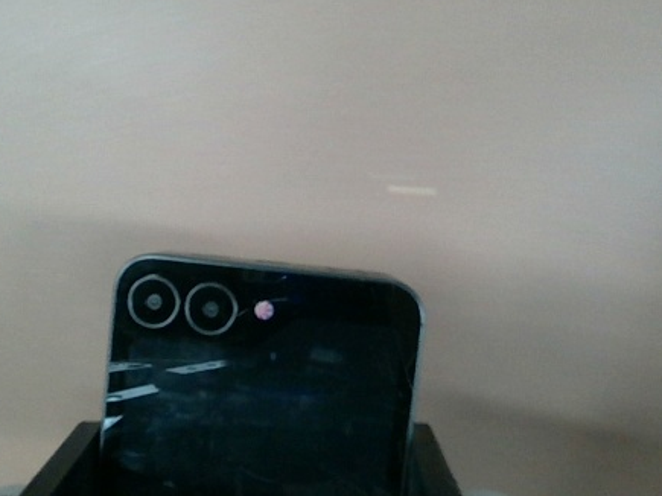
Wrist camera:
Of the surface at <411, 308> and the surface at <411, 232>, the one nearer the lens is the surface at <411, 308>.
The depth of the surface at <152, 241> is 22 cm.
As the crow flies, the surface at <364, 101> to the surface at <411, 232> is 5 cm.
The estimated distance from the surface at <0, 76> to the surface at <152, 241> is 8 cm.
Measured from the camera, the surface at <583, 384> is 24 cm away.
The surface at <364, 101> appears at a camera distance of 22 cm.
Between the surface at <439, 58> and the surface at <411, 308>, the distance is 12 cm.
